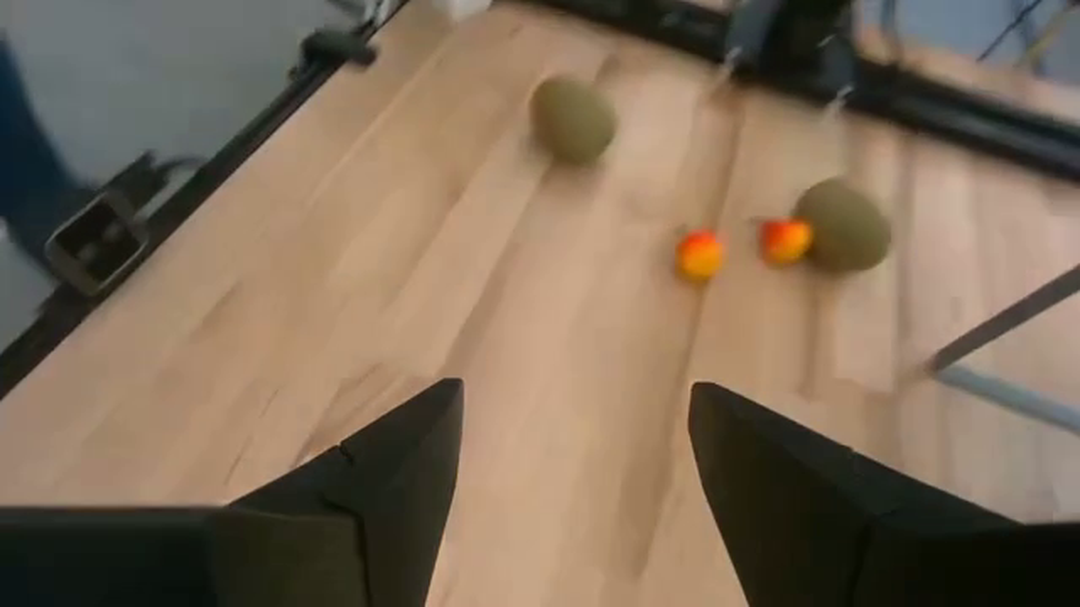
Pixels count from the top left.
[request] Which would turn out longer in real life, the small round orange fruit at (785, 233) or the dark round fruit at (853, 233)?
[reply] The dark round fruit.
[request] Compared with 1.6 in, is the small yellow-orange round fruit at (699, 250) narrower?
[reply] Yes.
[request] Which way does the dark round fruit at (853, 233) need to move, left or right, to be horizontally centred in the photo?
[reply] Left.
